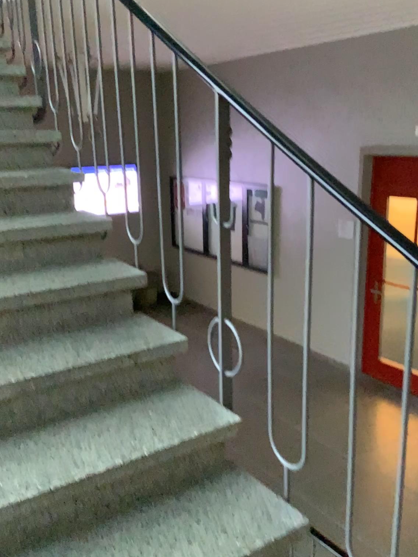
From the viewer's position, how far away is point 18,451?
61.6 inches

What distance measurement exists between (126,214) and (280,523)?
128 centimetres

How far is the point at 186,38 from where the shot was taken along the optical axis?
4.67m

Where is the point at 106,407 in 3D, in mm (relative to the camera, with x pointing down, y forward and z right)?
(394, 1788, -313)

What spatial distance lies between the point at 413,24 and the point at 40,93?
3.17 metres

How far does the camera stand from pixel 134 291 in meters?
2.21

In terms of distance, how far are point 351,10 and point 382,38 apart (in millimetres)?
892

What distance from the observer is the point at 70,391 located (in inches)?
67.4

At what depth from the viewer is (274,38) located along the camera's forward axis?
15.9ft

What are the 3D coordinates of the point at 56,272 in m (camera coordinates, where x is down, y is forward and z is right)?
(-0.02, 2.14, -0.56)

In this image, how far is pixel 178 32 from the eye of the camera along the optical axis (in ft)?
14.6

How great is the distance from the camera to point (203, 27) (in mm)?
4415

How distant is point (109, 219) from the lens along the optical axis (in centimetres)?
228

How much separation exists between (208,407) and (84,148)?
1.31 m

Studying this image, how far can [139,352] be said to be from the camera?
181cm

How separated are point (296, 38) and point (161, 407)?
399cm

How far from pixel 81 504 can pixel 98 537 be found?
9 centimetres

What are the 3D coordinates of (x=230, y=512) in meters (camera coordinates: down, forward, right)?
(0.62, 1.56, 0.06)
